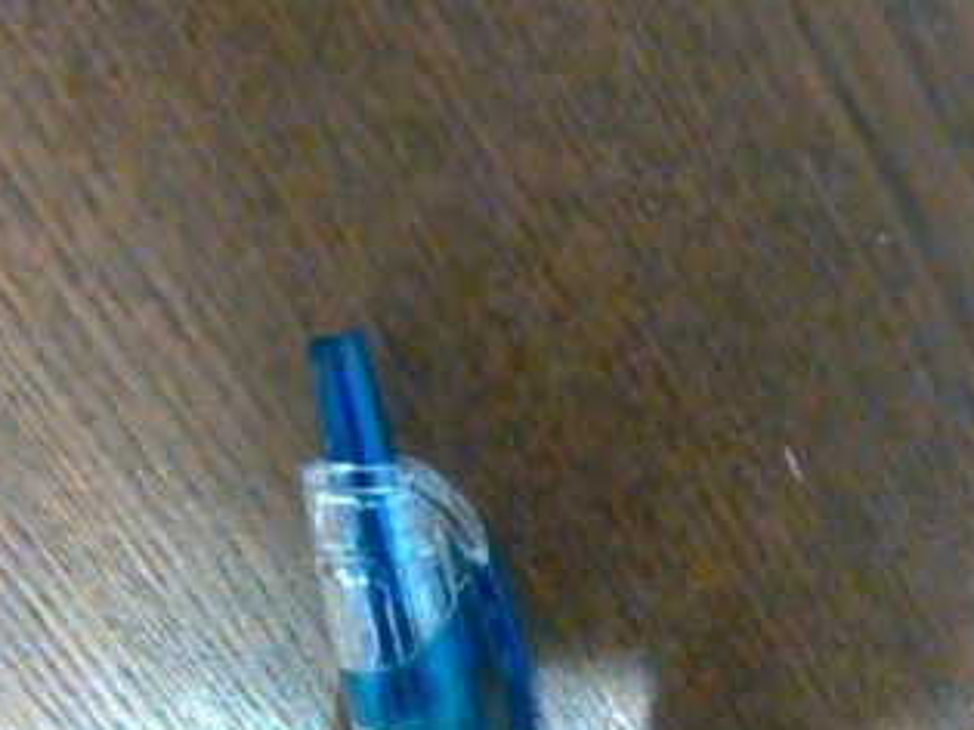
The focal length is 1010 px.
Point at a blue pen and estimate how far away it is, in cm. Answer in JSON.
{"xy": [412, 592], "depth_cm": 8.5}
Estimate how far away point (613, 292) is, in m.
0.089
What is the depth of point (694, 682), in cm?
9.5
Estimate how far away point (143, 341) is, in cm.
9.1
